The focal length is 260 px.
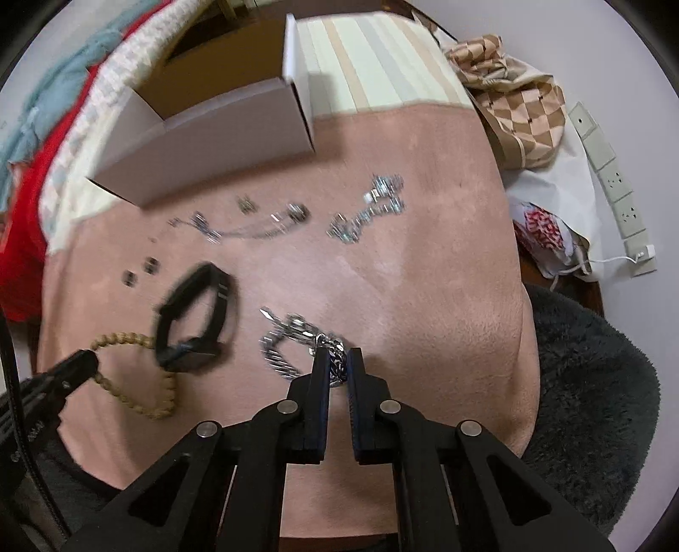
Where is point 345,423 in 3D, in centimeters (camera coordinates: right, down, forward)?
(0.4, 8.2, 14.4)

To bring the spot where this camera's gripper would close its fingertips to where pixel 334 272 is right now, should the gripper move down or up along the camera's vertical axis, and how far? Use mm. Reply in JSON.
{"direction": "up", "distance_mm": 46}

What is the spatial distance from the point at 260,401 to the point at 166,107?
1.003 ft

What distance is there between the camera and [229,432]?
67mm

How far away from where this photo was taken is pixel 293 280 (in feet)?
0.531

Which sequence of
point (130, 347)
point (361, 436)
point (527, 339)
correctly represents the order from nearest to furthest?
point (361, 436) < point (527, 339) < point (130, 347)

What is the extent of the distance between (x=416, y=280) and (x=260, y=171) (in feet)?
0.449

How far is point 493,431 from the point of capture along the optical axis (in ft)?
0.419

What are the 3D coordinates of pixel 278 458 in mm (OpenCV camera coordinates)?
(-16, 45, 57)

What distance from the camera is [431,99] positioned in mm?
174

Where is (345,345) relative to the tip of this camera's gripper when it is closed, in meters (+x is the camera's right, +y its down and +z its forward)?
(0.003, -0.003, 0.023)

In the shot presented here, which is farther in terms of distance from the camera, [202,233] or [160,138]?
[202,233]

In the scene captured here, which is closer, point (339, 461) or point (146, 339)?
point (339, 461)

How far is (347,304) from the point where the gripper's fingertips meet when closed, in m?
0.038

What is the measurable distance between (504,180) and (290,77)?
606 millimetres

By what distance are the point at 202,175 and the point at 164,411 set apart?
0.191 meters

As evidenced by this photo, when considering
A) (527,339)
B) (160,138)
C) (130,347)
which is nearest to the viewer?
(160,138)

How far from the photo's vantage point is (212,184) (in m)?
0.182

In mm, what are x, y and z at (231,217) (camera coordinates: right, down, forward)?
(-78, -52, 175)

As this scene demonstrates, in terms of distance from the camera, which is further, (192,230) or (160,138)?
(192,230)

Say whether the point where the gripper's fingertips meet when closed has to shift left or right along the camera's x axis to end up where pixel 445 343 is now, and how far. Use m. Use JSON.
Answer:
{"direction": "right", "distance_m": 0.063}

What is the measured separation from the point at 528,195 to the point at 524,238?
103mm

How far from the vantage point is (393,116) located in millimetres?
174

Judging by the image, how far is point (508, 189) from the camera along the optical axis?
0.507 metres

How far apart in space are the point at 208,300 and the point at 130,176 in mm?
126

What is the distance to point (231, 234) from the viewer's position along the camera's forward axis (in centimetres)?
17.2

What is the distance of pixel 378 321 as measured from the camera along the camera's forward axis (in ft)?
0.499
